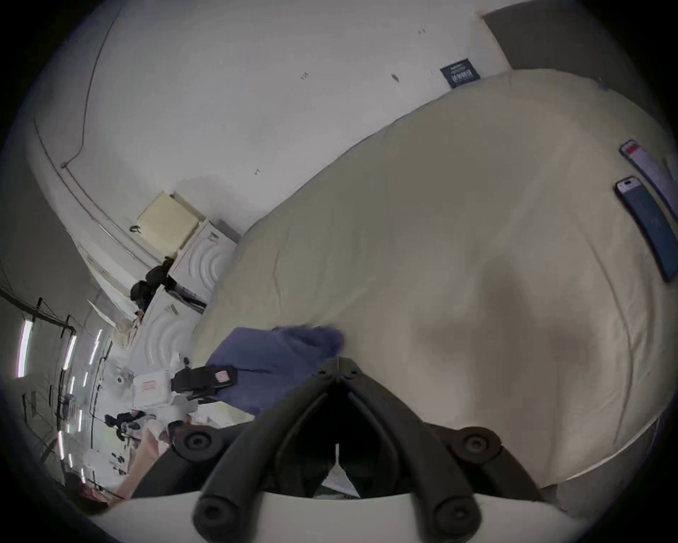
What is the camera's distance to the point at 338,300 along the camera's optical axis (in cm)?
31.2

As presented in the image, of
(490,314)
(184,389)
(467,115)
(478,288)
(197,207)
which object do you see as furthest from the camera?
(197,207)

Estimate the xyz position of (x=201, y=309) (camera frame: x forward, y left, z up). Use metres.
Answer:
(1.160, 0.935, -0.261)

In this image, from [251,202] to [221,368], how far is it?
1337mm

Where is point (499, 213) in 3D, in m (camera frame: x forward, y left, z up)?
(0.198, -0.204, 0.073)

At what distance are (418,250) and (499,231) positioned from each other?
0.111m

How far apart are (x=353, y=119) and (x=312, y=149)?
0.284 m

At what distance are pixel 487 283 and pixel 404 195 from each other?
0.240 m

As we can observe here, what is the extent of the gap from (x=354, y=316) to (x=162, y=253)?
1.798 meters

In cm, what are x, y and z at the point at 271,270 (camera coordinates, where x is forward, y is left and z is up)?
(58.3, 20.1, 0.4)

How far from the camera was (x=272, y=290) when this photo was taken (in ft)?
1.632

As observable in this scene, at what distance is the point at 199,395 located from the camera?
0.228m

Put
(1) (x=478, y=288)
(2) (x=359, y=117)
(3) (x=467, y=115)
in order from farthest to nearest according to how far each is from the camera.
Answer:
1. (2) (x=359, y=117)
2. (3) (x=467, y=115)
3. (1) (x=478, y=288)

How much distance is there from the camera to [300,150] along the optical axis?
1.011m

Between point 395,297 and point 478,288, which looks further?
point 395,297

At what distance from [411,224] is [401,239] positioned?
3.1 centimetres

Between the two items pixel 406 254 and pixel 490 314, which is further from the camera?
pixel 406 254

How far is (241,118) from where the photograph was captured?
2.807 feet

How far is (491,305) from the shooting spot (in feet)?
0.526

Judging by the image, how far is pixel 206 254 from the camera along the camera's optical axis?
127.9 cm

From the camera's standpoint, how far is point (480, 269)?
186 millimetres

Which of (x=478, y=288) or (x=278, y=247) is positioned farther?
(x=278, y=247)

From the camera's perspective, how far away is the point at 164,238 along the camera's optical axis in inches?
45.38
